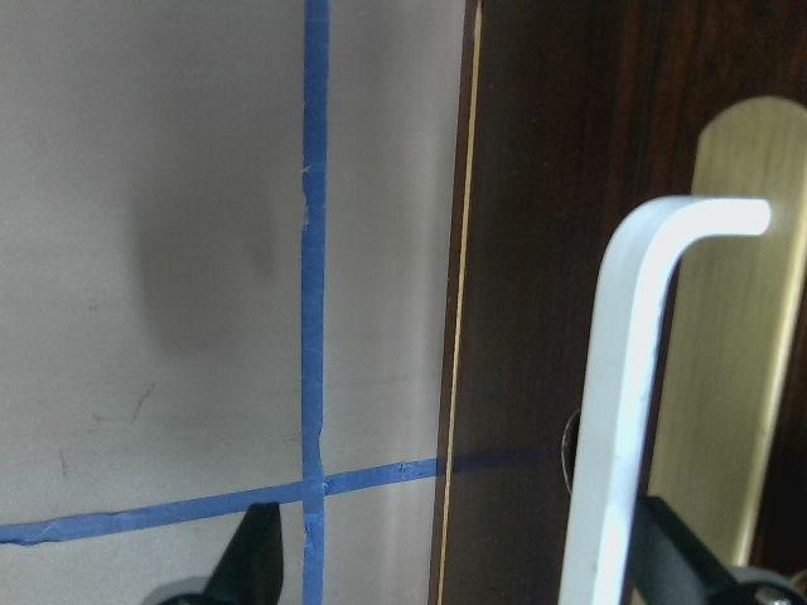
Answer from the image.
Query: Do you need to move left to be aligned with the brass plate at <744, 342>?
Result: no
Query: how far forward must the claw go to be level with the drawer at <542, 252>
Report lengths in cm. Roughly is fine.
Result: Roughly 5 centimeters.
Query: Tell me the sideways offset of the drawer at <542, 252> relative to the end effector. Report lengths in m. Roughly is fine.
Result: I'd say 0.04 meters right.
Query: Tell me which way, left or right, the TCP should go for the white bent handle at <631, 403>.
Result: Easy: right.
